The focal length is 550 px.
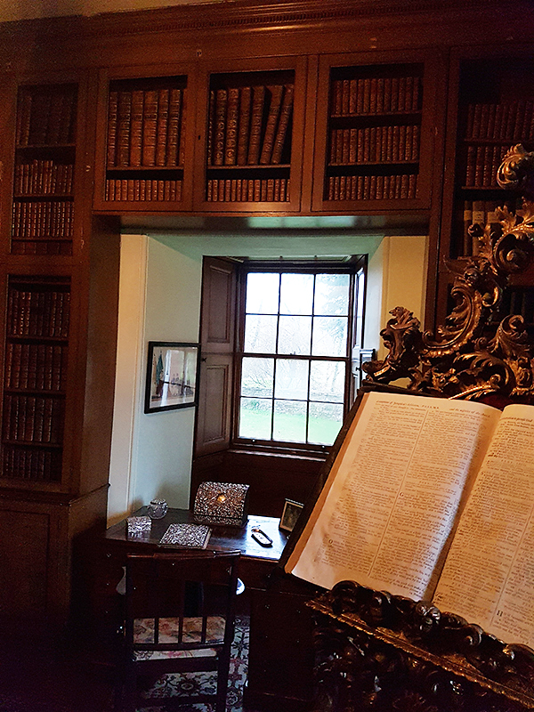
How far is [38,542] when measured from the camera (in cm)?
291

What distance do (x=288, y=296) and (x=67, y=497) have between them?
2.39 meters

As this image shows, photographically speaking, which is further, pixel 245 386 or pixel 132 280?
pixel 245 386

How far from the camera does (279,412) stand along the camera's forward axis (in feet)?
14.8

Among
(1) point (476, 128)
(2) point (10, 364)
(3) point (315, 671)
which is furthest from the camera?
(2) point (10, 364)

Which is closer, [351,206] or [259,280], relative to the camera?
[351,206]

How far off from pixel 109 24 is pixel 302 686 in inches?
134

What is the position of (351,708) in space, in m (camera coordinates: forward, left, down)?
(1.13, -0.17, 0.73)

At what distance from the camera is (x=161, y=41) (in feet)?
9.07

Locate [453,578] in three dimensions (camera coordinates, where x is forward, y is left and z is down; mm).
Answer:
(1040, -355, 422)

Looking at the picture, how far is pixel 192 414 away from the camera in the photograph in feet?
13.1

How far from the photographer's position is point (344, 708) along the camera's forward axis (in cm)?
114

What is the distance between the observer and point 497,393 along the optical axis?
1.37 meters

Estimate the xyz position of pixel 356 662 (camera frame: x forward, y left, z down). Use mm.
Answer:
(1089, -178, 611)

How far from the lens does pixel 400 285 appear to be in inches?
114

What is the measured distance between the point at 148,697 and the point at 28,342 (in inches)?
77.2

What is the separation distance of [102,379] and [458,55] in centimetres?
242

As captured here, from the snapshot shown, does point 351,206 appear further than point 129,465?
No

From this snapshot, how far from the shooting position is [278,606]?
258 centimetres

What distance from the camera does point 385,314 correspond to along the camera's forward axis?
290 cm

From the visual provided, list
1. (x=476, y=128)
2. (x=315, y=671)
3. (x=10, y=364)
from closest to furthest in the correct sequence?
1. (x=315, y=671)
2. (x=476, y=128)
3. (x=10, y=364)

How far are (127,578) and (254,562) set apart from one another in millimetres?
806

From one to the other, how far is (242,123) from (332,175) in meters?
0.52
